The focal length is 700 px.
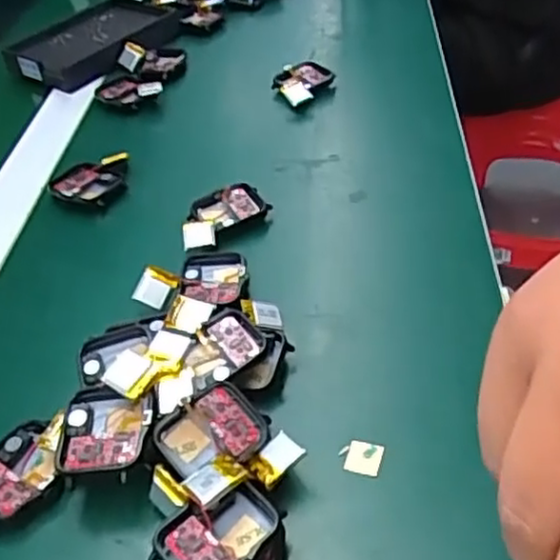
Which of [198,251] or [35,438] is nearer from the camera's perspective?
[35,438]

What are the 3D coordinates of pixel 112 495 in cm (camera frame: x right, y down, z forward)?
(-7.2, 9.3, 32.4)

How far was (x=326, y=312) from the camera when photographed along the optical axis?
39.4 centimetres

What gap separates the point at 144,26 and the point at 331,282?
38.4 centimetres

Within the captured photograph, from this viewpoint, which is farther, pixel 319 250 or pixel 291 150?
pixel 291 150

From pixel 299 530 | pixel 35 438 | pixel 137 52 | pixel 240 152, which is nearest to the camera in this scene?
pixel 299 530

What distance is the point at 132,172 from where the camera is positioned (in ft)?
1.65

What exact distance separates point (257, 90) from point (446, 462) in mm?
371

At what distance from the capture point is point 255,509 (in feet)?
0.98

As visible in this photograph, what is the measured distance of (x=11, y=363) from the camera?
39.2cm

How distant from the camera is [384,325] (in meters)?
0.39

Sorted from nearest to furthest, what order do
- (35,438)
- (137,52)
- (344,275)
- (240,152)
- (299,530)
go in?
(299,530) < (35,438) < (344,275) < (240,152) < (137,52)

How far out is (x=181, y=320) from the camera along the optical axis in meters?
0.37

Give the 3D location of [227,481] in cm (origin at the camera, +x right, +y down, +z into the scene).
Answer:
(-2.0, 8.0, 29.2)

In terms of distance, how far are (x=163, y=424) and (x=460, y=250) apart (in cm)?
20.1

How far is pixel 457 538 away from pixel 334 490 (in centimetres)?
5.5

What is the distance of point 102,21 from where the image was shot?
676mm

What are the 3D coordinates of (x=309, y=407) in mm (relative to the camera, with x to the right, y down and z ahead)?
(15, 61, 348)

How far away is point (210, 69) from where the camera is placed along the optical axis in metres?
0.64

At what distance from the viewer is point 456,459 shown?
321 millimetres

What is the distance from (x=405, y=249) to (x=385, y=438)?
0.13m

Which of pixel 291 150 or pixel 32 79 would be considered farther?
pixel 32 79

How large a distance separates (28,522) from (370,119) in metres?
0.35
